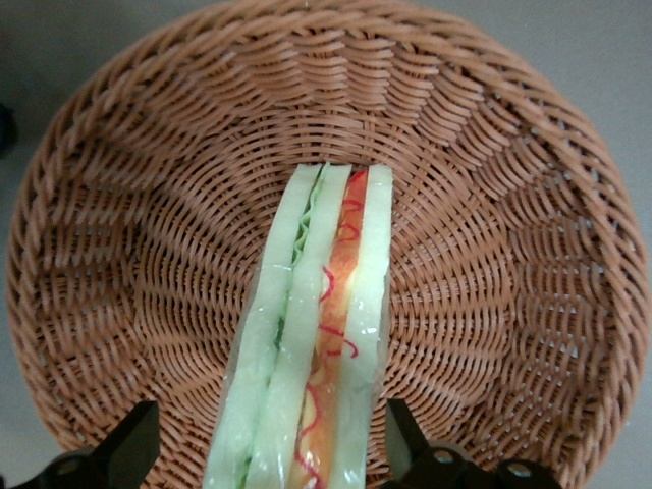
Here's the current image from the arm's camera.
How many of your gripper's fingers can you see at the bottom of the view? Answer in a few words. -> Two gripper fingers.
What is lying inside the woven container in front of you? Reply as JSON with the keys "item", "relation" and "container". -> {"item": "sandwich", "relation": "in", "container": "basket"}
Depth-wise, which is further back, the spot at pixel (92, 139) or the sandwich located at (317, 336)? -> spot at pixel (92, 139)
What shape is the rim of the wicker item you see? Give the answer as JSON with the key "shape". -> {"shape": "round"}
